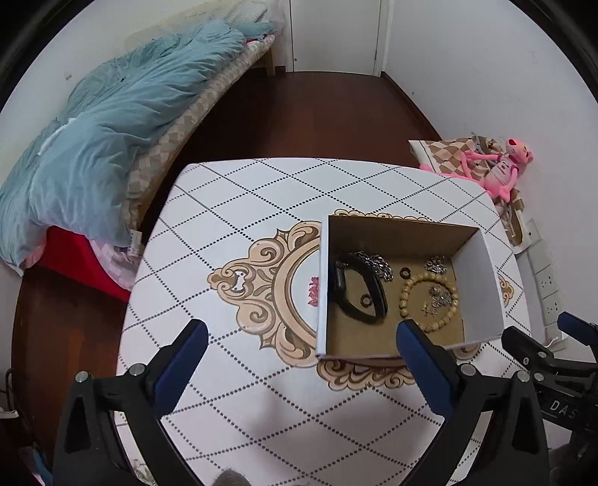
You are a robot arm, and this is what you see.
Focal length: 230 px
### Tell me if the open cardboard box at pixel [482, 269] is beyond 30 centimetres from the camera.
nope

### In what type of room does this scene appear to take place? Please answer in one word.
Bedroom

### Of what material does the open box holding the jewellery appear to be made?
The box appears to be made of cardboard.

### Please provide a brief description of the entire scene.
An open box containing a beaded bracelet, a black wristband and several pieces of metal jewellery rests on a table with a white patterned covering. Black gripper arms with dark blue pads are visible in the foreground. Behind the table are a bed with light blue bedding, a dark wooden floor, a white door and a pink plush toy near the wall on the right.

